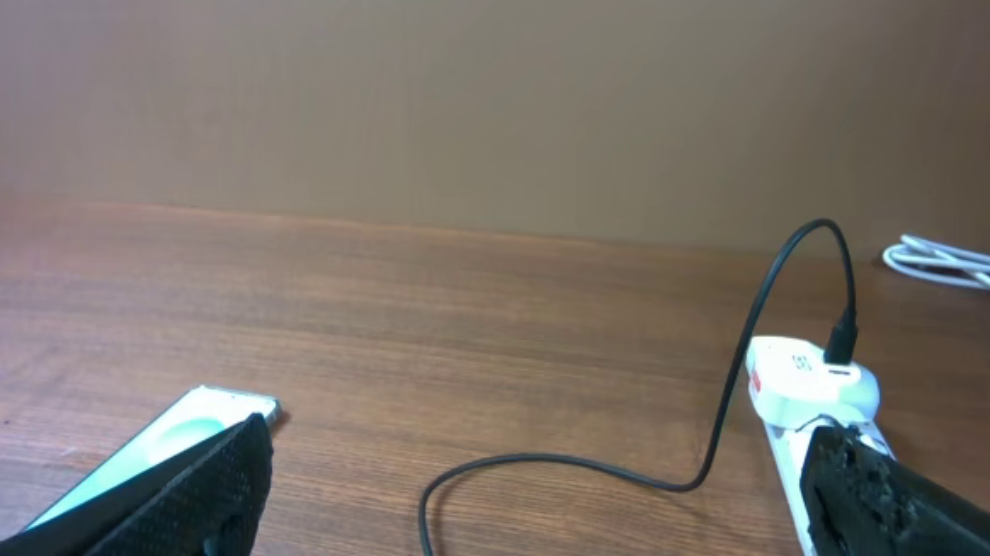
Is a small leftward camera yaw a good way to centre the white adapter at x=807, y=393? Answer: no
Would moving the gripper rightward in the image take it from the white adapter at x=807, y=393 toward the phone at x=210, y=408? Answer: no
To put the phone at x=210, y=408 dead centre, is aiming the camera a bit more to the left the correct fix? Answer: yes
